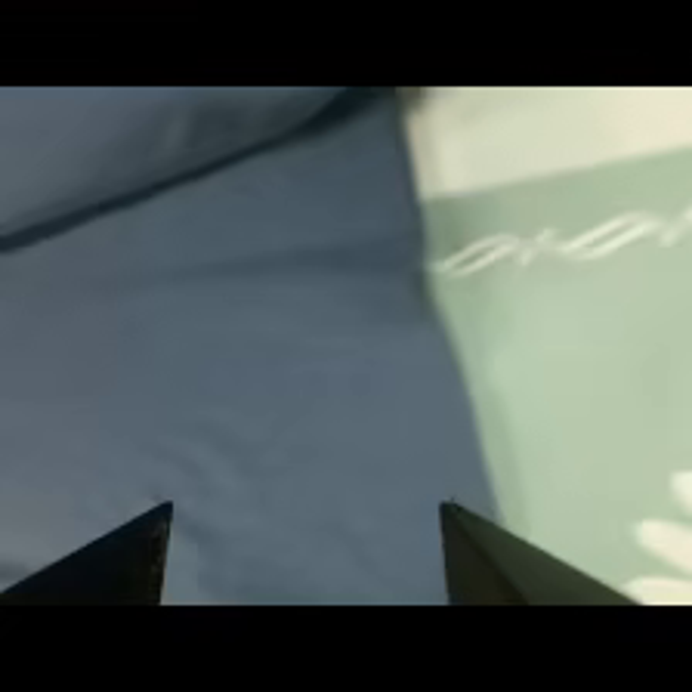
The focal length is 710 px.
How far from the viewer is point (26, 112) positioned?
27.0cm

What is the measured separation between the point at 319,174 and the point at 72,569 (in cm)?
14.0

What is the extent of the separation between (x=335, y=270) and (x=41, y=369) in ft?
0.551

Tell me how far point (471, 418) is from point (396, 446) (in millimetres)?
31

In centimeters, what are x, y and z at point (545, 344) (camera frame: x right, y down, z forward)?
(7.1, -1.2, 20.6)

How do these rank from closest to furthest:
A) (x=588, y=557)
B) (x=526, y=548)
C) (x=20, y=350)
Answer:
1. (x=526, y=548)
2. (x=588, y=557)
3. (x=20, y=350)

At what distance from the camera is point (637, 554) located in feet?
0.703

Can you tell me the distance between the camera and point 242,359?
0.268 meters

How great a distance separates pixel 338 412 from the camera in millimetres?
255

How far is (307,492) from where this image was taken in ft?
0.909

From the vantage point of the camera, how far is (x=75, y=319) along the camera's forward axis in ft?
1.006

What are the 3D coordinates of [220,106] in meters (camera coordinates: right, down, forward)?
(-0.026, -0.090, 0.230)

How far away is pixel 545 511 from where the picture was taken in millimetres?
225

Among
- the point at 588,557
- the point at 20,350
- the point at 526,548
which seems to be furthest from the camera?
the point at 20,350

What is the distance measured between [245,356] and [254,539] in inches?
3.31

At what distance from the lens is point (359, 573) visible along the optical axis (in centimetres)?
27.9

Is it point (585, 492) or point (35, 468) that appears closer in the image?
point (585, 492)

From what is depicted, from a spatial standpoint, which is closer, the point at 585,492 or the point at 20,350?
the point at 585,492

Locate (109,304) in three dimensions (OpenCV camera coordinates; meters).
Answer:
(-0.079, -0.033, 0.293)

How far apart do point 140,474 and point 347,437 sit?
0.380 ft

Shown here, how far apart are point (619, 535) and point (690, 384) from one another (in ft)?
0.173

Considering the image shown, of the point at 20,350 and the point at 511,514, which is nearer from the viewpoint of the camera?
the point at 511,514

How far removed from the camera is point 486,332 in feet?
0.702
